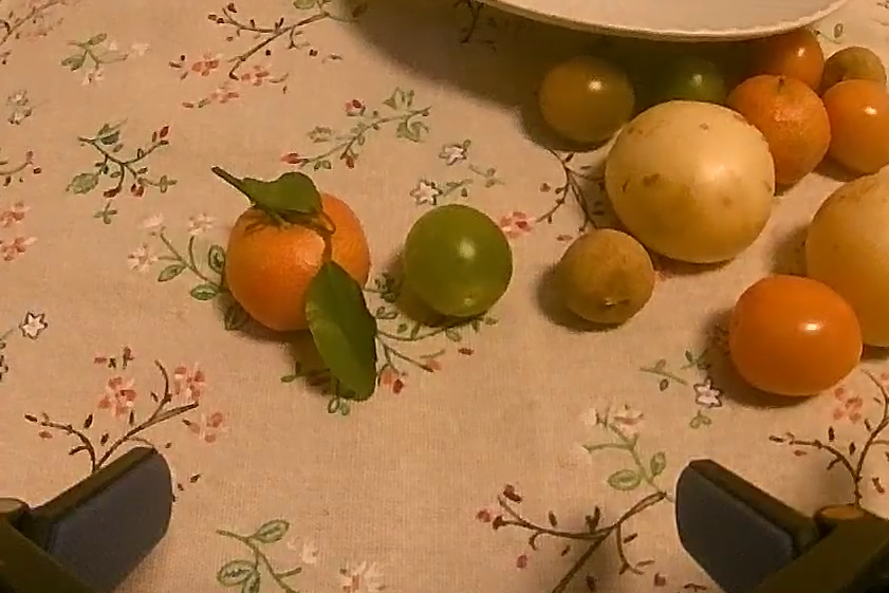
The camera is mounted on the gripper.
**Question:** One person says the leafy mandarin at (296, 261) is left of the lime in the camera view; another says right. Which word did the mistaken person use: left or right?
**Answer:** Right.

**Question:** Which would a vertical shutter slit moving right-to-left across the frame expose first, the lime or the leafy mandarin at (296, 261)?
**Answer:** The lime.

